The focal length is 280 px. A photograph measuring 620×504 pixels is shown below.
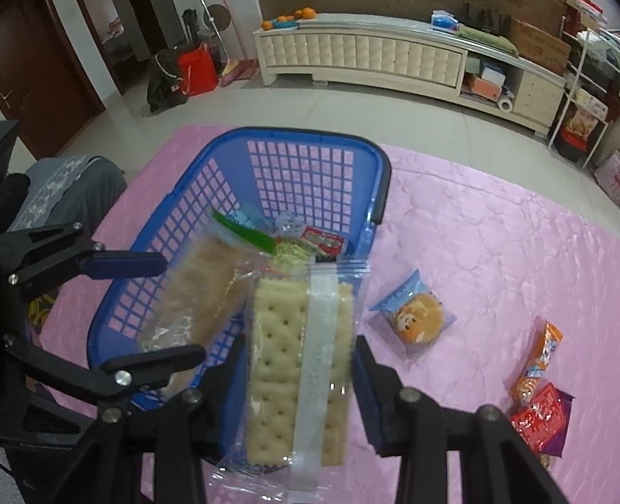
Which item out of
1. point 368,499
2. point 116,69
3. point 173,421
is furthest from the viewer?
point 116,69

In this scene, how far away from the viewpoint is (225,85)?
1.574 m

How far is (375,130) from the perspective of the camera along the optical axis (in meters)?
1.112

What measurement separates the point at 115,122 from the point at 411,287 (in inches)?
95.35

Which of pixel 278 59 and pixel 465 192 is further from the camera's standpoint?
pixel 278 59

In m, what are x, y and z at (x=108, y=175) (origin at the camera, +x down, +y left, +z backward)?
(-0.215, 0.530, -0.586)

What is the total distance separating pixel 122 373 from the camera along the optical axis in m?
0.087

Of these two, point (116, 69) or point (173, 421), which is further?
point (116, 69)

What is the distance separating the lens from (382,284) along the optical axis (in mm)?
287

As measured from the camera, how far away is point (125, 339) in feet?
0.594

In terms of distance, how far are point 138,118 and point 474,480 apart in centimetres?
223.2

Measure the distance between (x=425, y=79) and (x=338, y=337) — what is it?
1.514 metres

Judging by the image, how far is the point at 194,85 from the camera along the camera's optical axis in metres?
1.499

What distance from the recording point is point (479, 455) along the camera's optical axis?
4.8cm

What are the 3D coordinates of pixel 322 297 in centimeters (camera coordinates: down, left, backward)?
(1.6, -0.4, -9.9)

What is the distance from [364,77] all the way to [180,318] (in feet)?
4.985

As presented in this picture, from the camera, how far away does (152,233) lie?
20.2 centimetres

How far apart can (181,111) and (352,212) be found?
1691 millimetres

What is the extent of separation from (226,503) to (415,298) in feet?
0.893

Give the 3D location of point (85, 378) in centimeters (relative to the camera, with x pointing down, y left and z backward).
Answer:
(4.7, 8.6, -7.4)

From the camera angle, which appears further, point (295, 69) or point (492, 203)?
point (295, 69)

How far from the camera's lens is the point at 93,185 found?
0.547 meters

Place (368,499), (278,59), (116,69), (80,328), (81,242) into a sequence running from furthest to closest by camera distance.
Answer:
1. (116,69)
2. (278,59)
3. (80,328)
4. (368,499)
5. (81,242)
